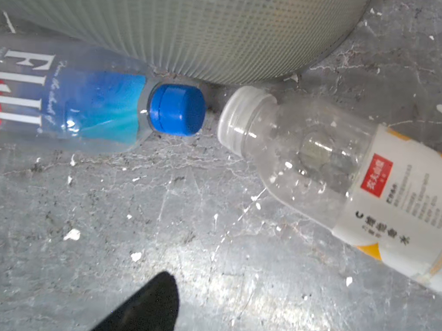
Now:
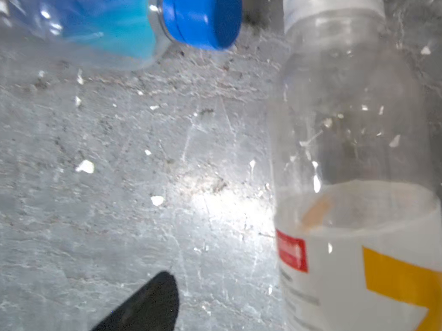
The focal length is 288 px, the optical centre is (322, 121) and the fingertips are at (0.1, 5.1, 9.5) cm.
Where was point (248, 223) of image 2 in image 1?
[214, 265]
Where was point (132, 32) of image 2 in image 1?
[125, 128]
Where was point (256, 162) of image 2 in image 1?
[218, 215]
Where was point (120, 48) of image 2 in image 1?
[115, 138]
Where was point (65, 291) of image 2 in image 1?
out of view
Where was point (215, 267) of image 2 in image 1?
[186, 309]
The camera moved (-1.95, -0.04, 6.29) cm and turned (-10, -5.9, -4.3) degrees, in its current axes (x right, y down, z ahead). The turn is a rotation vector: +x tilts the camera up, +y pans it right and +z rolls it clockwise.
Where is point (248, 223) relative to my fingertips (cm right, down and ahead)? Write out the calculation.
In image 1: (214, 265)
Lens distortion: small, but non-square pixels can throw off triangulation
Depth by eye ≈ 16.3 cm
Right of the camera ≈ -4.1 cm
Down from the camera ≈ 5.4 cm
Offset = (right, down, depth) - fingertips = (-4.1, 5.4, 16.3) - (0.1, 5.1, 9.5) = (-4.2, 0.3, 6.8) cm
Between the fingers? no
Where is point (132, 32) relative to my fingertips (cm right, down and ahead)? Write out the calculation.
In image 1: (125, 128)
Lens distortion: small
Corrected for the turn = (125, 128) rotated by (10, 5.9, 4.3) degrees = (165, 65)
Disparity in x = 165 - 132 = 33 px
Pixels from centre = 165 - 322 = -157 px
Depth = (focal length · move right - pixels from centre · move ahead) / disparity = (288 · (-1.95) - (-157) · 6.29) / 33 = (-561.6 - (-987.53)) / 33 = 425.93 / 33 = 12.9 cm
Right of the camera ≈ -8.5 cm
Down from the camera ≈ -3.7 cm
Offset = (right, down, depth) - fingertips = (-8.5, -3.7, 12.9) - (0.1, 5.1, 9.5) = (-8.6, -8.8, 3.4) cm
Between the fingers? no
